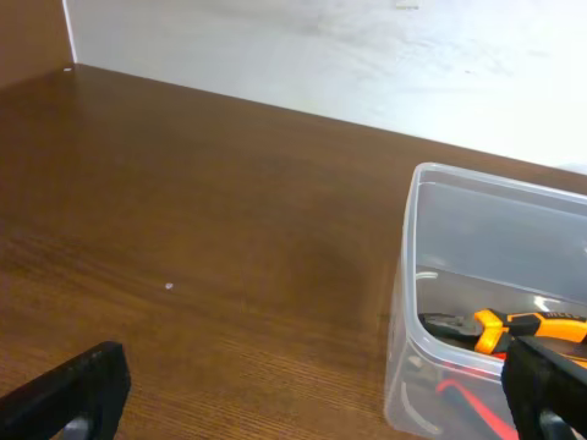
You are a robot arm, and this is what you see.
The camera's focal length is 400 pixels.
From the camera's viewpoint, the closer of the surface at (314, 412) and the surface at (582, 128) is the surface at (314, 412).
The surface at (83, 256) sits 0.346 m from the camera.
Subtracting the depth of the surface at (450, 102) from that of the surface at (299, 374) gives -0.288 m.
